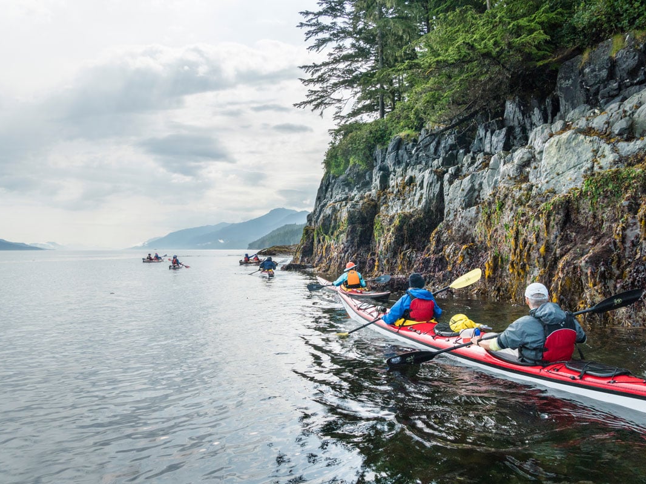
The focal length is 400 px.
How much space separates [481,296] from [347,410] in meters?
12.1

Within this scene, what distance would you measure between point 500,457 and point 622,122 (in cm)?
1318

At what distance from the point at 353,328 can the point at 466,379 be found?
558 cm

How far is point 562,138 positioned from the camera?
48.4ft

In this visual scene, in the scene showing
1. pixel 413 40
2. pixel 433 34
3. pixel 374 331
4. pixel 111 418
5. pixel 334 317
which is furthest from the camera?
pixel 413 40

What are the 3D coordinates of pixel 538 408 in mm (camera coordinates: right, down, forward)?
(3363, 2592, 6264)

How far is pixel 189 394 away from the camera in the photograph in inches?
298

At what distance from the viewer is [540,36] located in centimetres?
1585

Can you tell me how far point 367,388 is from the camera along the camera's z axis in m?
7.46

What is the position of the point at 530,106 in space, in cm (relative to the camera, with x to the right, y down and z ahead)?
(986, -645, 1905)

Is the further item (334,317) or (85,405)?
(334,317)

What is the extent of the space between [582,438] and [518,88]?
18.9 meters

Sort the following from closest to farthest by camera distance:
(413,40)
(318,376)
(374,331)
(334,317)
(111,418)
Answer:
(111,418) → (318,376) → (374,331) → (334,317) → (413,40)

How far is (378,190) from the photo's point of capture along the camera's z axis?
102ft

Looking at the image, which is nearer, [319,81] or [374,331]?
[374,331]

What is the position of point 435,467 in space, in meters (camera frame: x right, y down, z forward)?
(1.30, 2.61, 4.63)

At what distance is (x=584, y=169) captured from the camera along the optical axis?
1347 centimetres

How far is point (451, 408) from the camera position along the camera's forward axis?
6.41 metres

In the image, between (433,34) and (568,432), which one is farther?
(433,34)

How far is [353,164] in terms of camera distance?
3936 cm

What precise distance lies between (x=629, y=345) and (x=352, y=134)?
30760 mm

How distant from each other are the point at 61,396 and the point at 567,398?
900cm

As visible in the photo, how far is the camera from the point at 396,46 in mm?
33635
